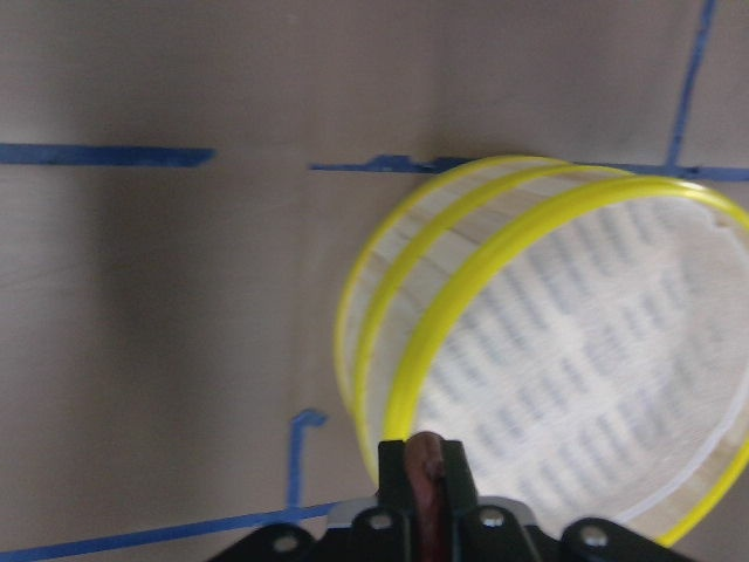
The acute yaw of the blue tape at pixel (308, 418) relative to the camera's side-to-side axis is 72°.
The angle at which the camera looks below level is 66°.
